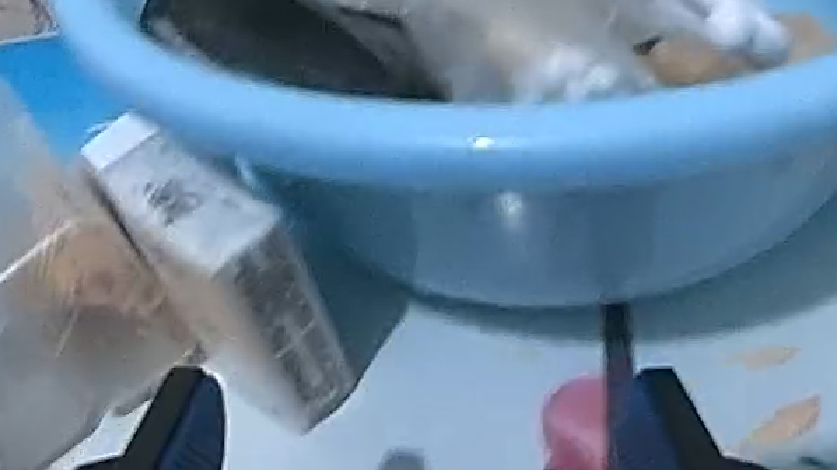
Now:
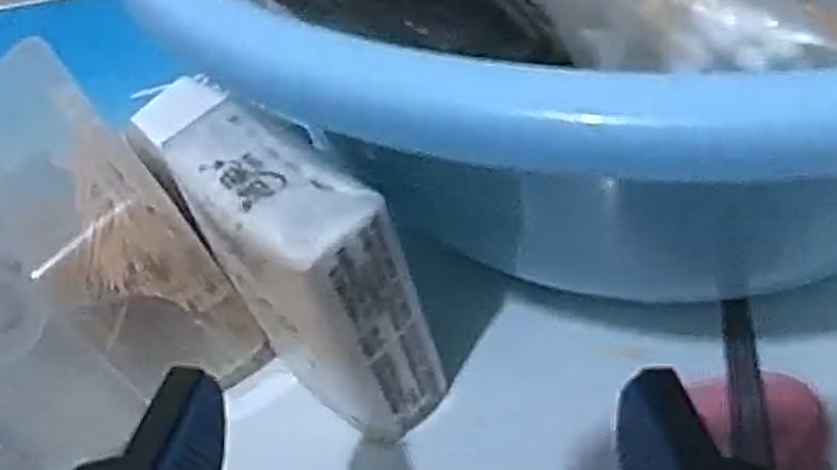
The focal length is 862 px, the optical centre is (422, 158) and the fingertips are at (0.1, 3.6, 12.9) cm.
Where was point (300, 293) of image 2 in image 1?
[214, 297]
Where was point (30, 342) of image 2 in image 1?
out of view
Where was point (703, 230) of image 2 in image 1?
[573, 241]
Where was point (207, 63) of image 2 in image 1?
[135, 104]
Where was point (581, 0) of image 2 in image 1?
[447, 44]
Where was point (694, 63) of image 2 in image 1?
[531, 96]
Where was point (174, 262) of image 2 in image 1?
[116, 273]
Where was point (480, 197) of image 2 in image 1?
[378, 217]
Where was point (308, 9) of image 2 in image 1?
[220, 57]
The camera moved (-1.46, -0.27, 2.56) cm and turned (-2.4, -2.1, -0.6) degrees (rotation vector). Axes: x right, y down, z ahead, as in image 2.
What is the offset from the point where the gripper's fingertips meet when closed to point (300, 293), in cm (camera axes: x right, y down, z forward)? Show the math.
Match in image 1: (214, 297)
Lens distortion: too large to triangulate
Depth by eye ≈ 13.5 cm
Right of the camera = (x - centre x) * depth / focal length = (300 - 422) * 13.5 / 862 = -1.9 cm
Down from the camera = (y - centre y) * depth / focal length = (293 - 158) * 13.5 / 862 = 2.1 cm
Offset = (right, down, depth) - fingertips = (-1.9, 2.1, 13.5) - (0.1, 3.6, 12.9) = (-2.0, -1.5, 0.6) cm
Between the fingers? maybe
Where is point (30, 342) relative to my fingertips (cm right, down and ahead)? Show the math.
Match in image 1: out of view, so can't triangulate
Depth by eye ≈ 14.8 cm
Right of the camera ≈ -7.4 cm
Down from the camera ≈ 3.5 cm
Offset = (right, down, depth) - fingertips = (-7.4, 3.5, 14.8) - (0.1, 3.6, 12.9) = (-7.5, -0.1, 1.9) cm
Between the fingers? no
